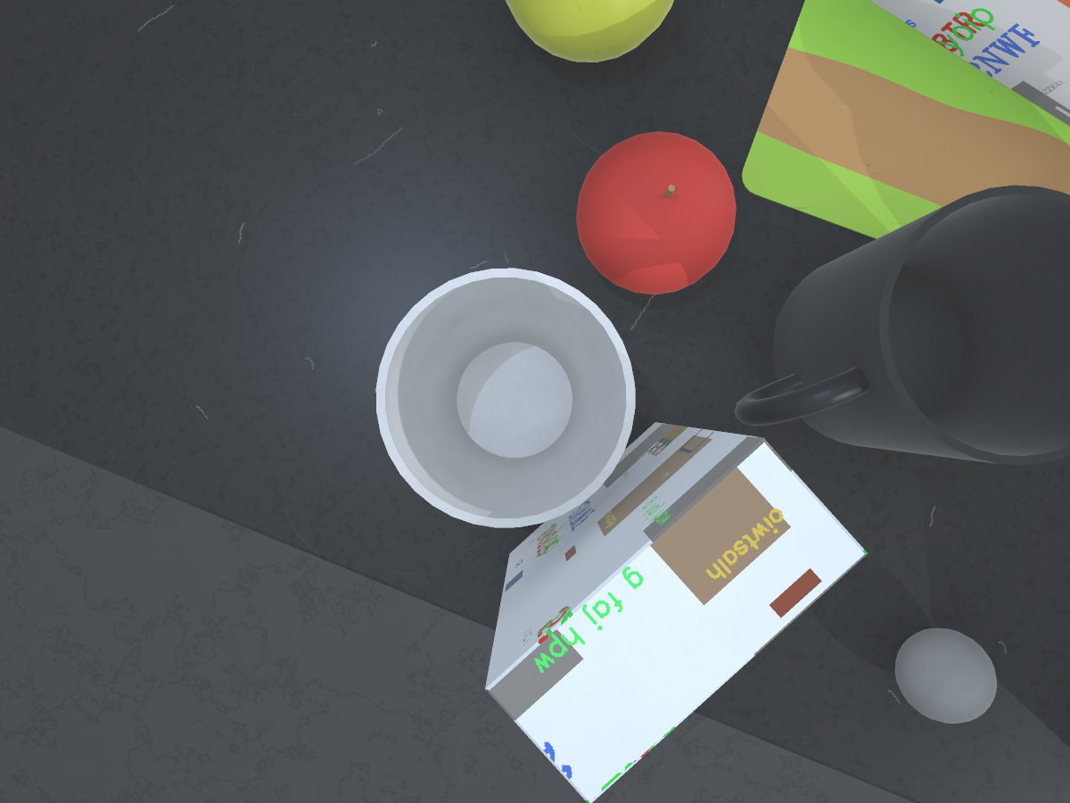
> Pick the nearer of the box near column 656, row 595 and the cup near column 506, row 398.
the box
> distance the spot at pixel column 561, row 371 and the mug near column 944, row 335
178 millimetres
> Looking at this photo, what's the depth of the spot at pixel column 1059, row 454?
250 millimetres
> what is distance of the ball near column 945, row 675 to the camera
326 millimetres
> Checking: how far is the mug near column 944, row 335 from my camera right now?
360 millimetres
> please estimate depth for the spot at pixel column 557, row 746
189 millimetres
